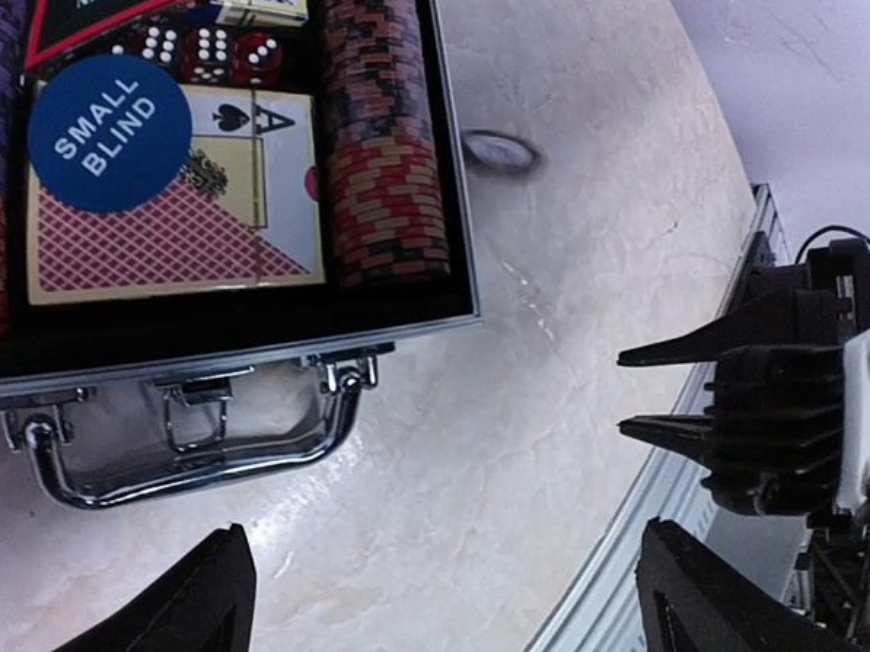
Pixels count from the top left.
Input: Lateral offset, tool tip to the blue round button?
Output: Left: 91 millimetres.
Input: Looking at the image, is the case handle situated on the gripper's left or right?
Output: Left.
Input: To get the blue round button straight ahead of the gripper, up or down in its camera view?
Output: Up.
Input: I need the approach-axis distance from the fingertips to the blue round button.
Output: 63 millimetres.
